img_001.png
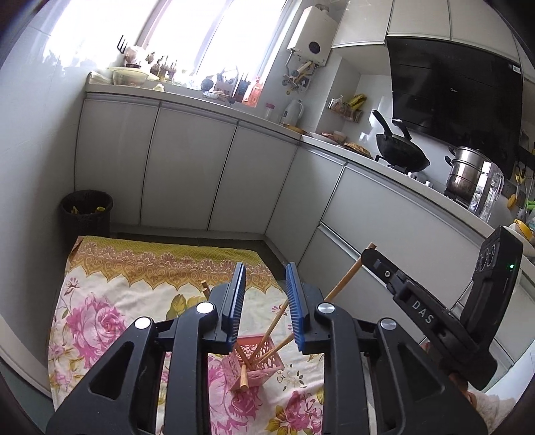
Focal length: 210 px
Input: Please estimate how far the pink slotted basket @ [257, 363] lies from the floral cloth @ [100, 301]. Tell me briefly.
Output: Looks like 13.8 in.
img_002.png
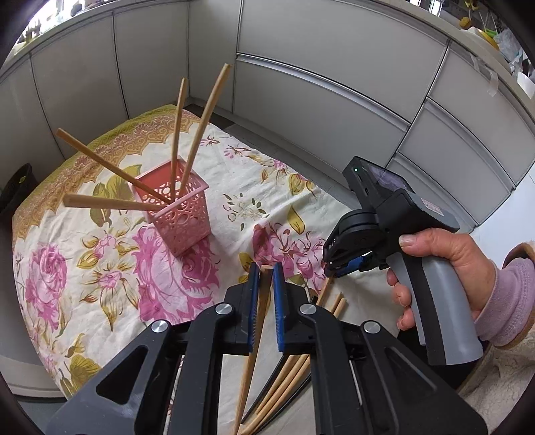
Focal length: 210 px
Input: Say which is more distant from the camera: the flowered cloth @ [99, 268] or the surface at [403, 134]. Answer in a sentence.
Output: The surface at [403, 134] is further away.
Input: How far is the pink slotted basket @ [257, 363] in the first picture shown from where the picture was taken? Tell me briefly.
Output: 11.6 in, roughly.
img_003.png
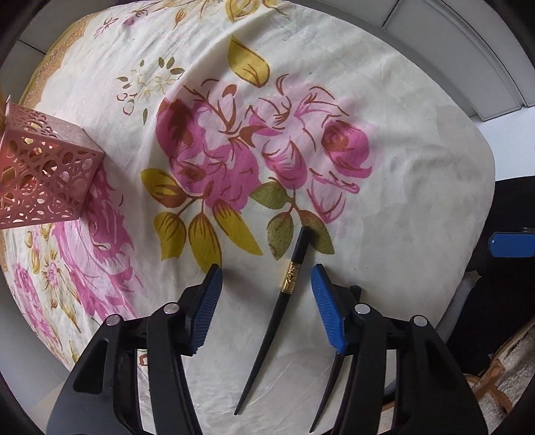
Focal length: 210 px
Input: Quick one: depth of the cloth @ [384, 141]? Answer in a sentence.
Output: I'd say 4.5 in.
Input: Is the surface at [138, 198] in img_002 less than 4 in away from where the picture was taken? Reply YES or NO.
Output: NO
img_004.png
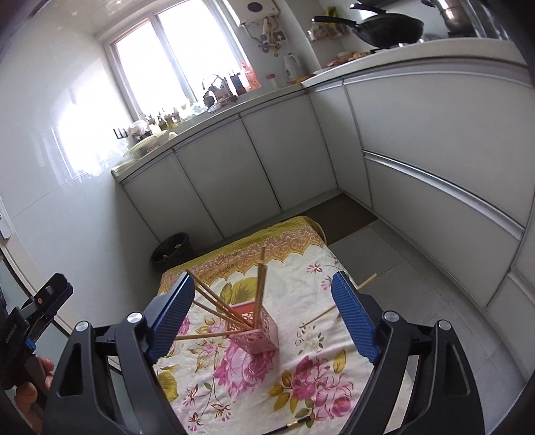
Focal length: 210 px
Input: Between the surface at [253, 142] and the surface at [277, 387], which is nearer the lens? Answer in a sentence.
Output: The surface at [277, 387] is closer to the camera.
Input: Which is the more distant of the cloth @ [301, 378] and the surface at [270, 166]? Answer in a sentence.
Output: It's the surface at [270, 166].
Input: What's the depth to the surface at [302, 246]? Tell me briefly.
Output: About 23.8 in.
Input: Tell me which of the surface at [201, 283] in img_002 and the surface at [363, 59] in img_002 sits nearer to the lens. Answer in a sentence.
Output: I'd say the surface at [201, 283] in img_002.
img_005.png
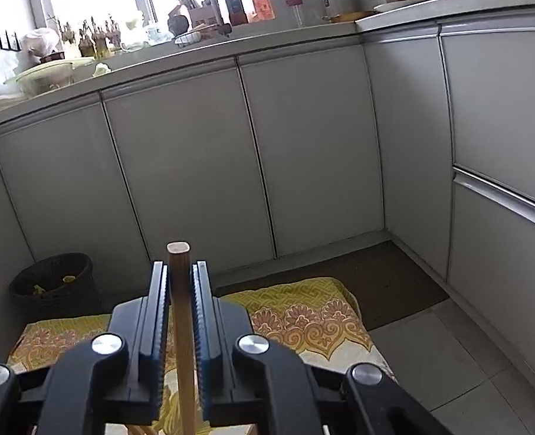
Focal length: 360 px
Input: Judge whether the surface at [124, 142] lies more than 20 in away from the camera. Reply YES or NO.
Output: YES
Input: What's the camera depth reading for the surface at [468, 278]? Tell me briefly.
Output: Somewhere near 31.9 in.
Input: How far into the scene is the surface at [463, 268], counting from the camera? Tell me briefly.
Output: 32.6 in or so.
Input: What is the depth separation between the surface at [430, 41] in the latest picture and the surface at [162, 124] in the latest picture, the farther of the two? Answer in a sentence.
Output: The surface at [162, 124] in the latest picture is farther by 10.7 in.
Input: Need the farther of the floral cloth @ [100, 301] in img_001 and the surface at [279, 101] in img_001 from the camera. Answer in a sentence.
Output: The surface at [279, 101] in img_001 is the more distant one.
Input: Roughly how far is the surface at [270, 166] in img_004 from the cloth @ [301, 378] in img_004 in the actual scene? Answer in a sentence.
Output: My estimate is 41.0 in.
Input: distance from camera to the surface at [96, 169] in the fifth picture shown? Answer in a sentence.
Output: The camera is 38.4 in from the surface at [96, 169] in the fifth picture shown.
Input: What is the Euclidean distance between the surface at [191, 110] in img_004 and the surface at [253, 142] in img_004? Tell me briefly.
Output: 31.3 in
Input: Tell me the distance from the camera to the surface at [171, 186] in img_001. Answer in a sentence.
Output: I'd say 37.4 in.
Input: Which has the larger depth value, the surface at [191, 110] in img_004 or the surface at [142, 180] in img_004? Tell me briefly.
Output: The surface at [191, 110] in img_004.
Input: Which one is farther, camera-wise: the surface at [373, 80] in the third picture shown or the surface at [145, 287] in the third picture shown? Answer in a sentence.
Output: The surface at [145, 287] in the third picture shown is further away.
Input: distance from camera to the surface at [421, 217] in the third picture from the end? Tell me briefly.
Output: Close to 4.6 in.
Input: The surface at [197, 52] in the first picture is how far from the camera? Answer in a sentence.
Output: Its depth is about 43.9 in.
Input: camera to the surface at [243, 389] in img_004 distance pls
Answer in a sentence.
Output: The camera is 12.2 in from the surface at [243, 389] in img_004.
